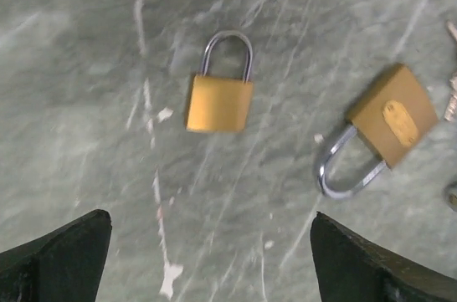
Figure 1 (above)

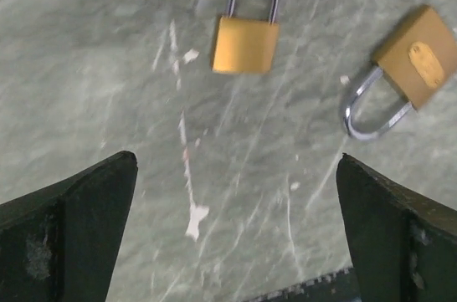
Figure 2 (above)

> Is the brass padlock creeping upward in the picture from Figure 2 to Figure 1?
No.
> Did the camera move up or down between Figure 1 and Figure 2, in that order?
Down.
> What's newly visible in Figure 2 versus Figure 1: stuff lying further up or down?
Down.
